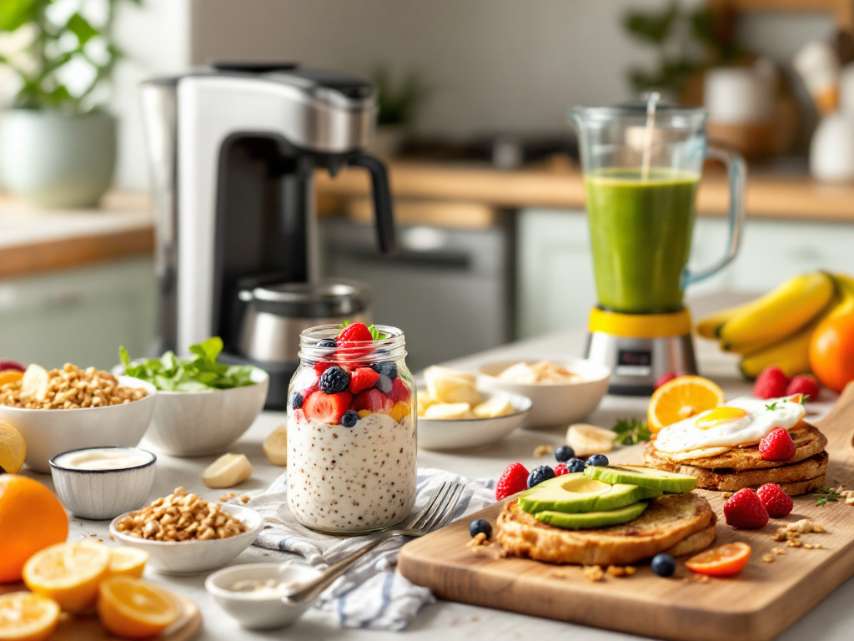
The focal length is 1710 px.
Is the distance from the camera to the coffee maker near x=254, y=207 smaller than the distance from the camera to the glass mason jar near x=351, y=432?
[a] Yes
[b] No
[b]

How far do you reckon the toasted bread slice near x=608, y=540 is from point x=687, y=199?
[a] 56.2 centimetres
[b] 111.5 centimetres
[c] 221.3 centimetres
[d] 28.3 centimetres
[a]

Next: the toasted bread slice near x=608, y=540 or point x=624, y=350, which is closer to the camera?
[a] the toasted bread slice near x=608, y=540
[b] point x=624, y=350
[a]

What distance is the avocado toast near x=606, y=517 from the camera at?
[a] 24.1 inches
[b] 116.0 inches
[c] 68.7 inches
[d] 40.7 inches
[d]

